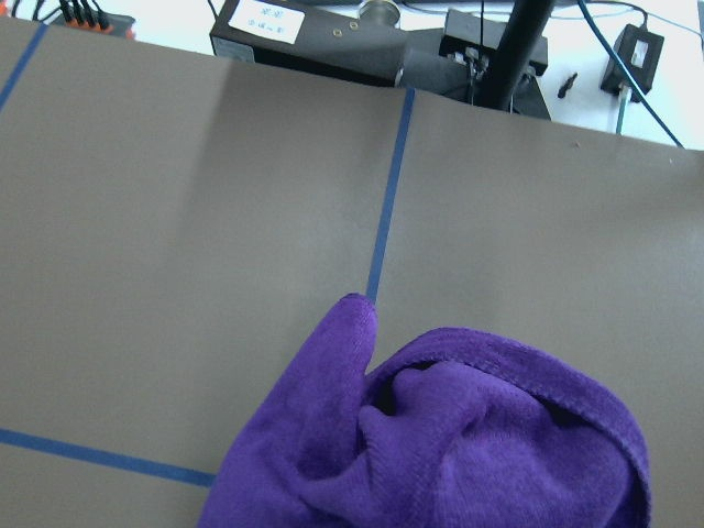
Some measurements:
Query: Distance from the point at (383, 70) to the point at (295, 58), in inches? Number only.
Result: 4.1
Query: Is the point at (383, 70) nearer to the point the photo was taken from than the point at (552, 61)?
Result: yes
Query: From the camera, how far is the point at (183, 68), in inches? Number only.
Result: 21.0
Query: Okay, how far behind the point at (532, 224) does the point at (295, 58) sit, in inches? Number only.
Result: 4.1
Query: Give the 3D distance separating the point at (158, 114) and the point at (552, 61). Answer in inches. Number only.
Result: 20.0
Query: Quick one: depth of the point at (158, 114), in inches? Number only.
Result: 20.1
